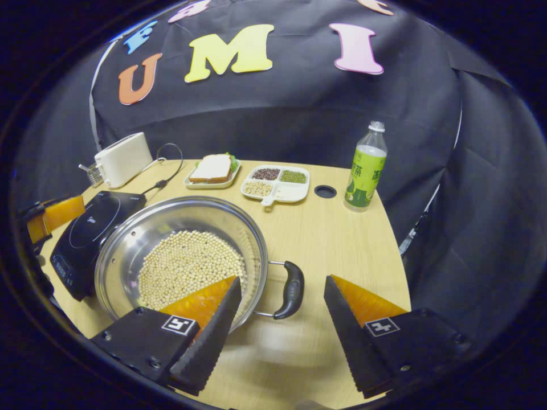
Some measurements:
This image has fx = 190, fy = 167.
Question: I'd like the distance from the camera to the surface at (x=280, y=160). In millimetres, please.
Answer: 718 mm

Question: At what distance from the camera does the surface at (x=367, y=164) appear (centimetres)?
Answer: 30.9 cm

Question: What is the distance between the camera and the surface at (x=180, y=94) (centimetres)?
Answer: 54.8 cm

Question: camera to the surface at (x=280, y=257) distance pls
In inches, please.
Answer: 11.7 in

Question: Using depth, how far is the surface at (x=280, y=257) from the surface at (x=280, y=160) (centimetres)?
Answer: 51.7 cm

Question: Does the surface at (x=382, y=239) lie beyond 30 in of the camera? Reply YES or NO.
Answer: NO

